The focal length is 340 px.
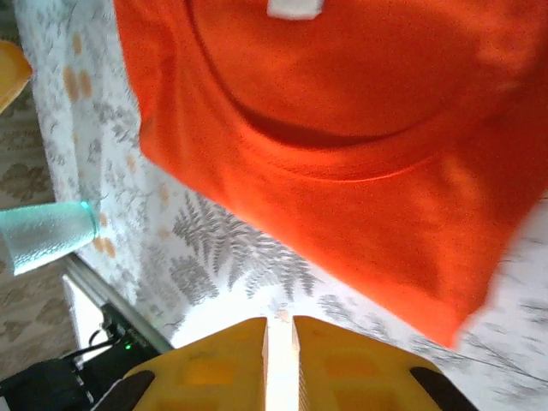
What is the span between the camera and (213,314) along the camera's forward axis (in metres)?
0.306

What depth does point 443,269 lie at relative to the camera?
118 millimetres

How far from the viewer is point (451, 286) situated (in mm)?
117

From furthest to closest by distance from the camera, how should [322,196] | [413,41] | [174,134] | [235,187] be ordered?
[174,134], [235,187], [322,196], [413,41]

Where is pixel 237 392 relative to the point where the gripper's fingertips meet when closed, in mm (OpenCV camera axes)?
(-8, -3, -36)

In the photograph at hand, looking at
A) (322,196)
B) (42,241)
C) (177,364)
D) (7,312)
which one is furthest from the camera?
(7,312)

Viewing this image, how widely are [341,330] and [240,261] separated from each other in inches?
7.21

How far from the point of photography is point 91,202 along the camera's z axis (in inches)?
17.11

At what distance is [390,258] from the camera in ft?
0.429

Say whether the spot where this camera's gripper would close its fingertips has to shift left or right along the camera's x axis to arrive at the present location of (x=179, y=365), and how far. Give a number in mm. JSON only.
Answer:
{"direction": "left", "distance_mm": 20}

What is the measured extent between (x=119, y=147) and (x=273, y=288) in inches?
8.67

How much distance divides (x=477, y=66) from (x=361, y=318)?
0.142 m

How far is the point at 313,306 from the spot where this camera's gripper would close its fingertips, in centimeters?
13.1

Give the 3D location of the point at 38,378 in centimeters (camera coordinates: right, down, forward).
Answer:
(-26.3, 19.3, 36.7)

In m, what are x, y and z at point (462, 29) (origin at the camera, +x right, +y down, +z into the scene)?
(0.061, -0.057, 0.108)

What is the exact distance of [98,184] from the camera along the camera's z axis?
40.1 cm

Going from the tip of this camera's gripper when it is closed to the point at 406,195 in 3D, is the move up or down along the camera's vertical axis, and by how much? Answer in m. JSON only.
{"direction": "up", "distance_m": 0.039}

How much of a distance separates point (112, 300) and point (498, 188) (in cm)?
51.3

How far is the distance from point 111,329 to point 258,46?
1.580 feet

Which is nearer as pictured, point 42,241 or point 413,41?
point 413,41

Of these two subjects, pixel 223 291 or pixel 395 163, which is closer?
pixel 395 163

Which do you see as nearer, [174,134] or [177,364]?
[177,364]

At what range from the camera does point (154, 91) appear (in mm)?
221

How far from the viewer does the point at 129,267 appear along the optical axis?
0.407 meters

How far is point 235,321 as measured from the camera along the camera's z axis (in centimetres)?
28.5

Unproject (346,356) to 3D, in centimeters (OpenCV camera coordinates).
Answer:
(1.5, 3.3, 7.2)

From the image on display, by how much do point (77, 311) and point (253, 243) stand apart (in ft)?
1.825
